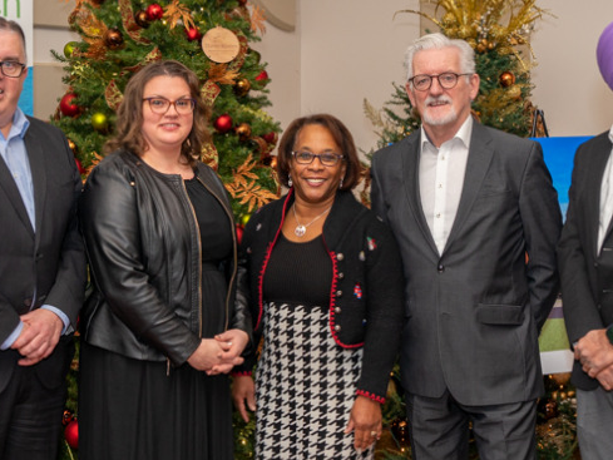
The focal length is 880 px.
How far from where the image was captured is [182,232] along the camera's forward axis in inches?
94.0

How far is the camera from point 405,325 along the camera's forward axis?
2640 millimetres

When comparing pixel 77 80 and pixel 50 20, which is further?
pixel 50 20

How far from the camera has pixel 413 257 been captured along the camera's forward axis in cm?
260

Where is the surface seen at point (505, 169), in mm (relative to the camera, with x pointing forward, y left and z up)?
(2555, -565, 171)

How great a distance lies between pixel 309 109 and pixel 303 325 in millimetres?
4684

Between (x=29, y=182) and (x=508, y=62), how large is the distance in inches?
103

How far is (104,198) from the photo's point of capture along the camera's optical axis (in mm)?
2356

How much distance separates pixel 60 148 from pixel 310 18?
4.74m

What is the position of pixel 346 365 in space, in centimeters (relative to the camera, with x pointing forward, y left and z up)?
(255, -11, -39)

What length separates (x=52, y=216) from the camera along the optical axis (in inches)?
93.0

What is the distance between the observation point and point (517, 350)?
8.30 feet

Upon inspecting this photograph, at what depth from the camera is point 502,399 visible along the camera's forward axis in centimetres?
251

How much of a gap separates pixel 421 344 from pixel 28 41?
1.67 m

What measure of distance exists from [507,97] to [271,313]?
6.94 feet

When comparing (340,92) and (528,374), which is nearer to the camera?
(528,374)

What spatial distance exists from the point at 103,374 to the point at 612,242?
1427mm

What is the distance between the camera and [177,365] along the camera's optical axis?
238 centimetres

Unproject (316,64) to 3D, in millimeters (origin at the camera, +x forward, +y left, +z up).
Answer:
(6946, -74, 1301)

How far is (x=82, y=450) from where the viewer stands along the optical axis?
8.02 ft

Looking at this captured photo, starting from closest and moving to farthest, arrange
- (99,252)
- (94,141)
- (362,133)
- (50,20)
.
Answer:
(99,252) < (94,141) < (50,20) < (362,133)

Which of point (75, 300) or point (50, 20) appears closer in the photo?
point (75, 300)

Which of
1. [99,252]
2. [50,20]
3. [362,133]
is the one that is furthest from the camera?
[362,133]
